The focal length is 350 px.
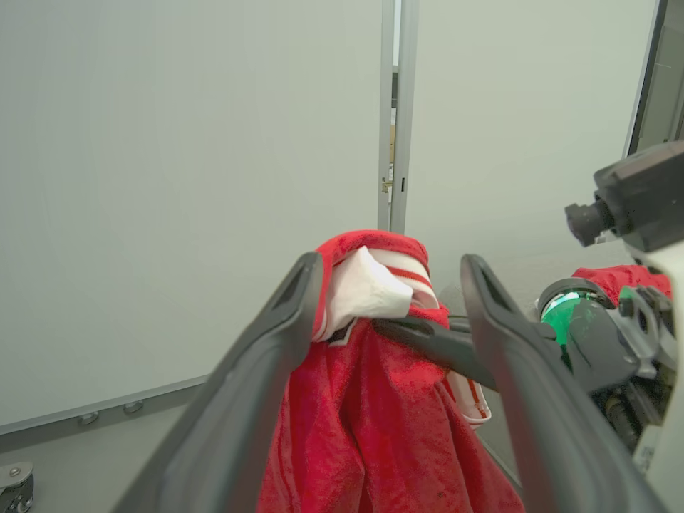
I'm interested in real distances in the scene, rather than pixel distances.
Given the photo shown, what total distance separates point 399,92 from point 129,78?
20.60 inches

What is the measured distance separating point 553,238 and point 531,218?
0.532 ft

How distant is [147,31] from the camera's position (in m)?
0.575

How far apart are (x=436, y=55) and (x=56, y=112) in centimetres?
74.3

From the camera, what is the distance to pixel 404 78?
0.772 metres

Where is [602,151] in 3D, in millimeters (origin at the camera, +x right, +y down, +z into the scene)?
(928, -376, 1125)

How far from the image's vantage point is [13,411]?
0.698 m

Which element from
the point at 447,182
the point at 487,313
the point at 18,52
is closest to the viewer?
the point at 487,313

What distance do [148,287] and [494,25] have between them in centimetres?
99.5

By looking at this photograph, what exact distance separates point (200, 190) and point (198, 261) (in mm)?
143

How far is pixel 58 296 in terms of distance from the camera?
0.664m

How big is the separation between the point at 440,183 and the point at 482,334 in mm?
874

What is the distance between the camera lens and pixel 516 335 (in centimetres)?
7.5

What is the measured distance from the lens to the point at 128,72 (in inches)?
23.13

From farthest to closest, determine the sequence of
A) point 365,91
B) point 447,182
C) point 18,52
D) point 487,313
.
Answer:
point 447,182 > point 365,91 > point 18,52 > point 487,313

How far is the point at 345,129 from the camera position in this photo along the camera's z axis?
0.759m

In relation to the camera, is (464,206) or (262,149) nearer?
(262,149)

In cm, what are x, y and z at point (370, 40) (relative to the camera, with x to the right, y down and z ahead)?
(6.1, -45.8, 71.4)

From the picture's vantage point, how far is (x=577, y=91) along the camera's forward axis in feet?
3.236

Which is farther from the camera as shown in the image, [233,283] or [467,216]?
[467,216]

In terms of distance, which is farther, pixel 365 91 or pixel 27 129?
pixel 365 91

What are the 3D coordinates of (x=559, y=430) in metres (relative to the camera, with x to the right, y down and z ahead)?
(0.038, 0.031, 0.057)

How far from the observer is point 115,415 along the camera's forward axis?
0.826m
